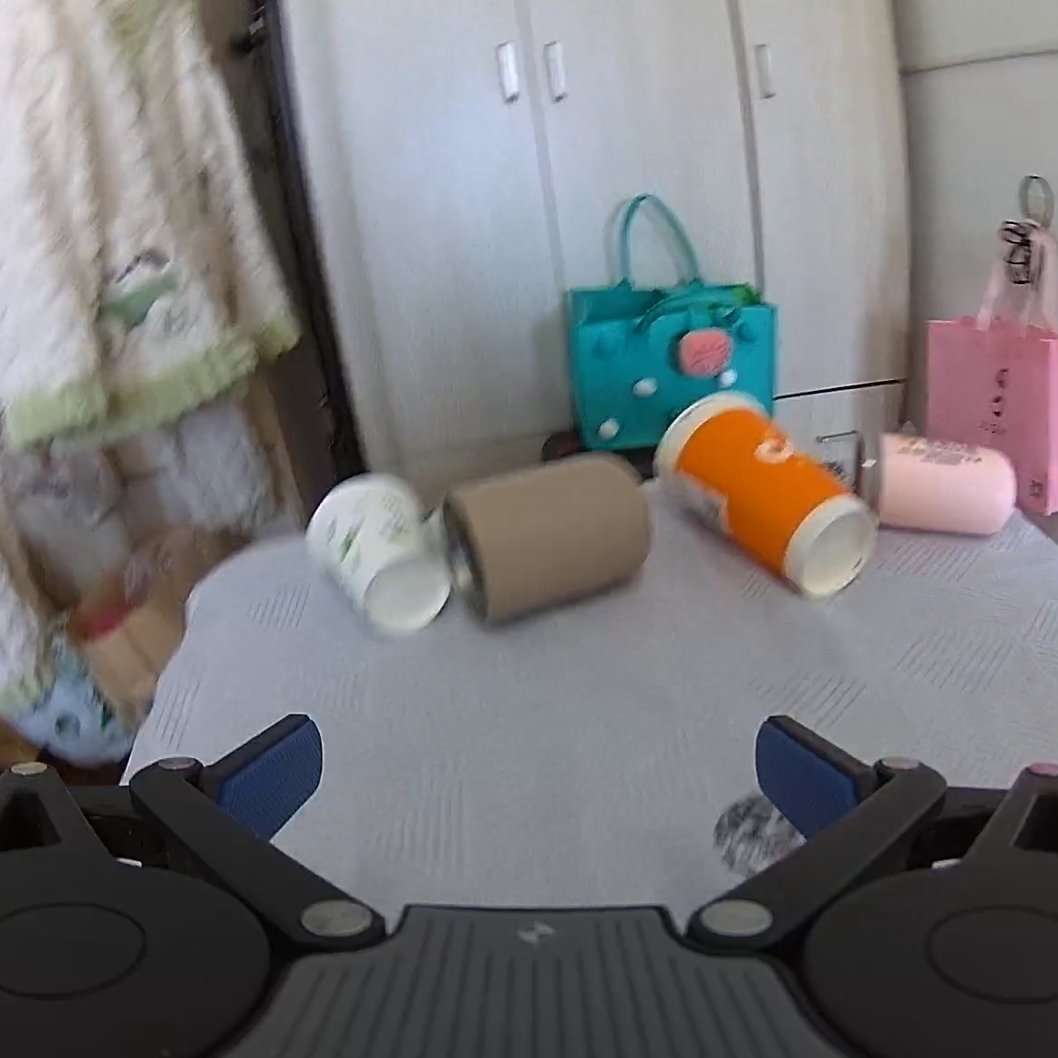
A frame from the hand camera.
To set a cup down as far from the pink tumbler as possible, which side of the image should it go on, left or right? left
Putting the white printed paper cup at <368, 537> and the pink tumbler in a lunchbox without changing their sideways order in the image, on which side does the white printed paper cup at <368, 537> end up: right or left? left
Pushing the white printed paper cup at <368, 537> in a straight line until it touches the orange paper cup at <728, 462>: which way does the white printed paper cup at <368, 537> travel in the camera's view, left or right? right
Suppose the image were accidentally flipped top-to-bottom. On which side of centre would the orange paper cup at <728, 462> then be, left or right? right
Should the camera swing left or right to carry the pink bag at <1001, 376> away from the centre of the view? left
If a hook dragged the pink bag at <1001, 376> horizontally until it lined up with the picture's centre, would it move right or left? left
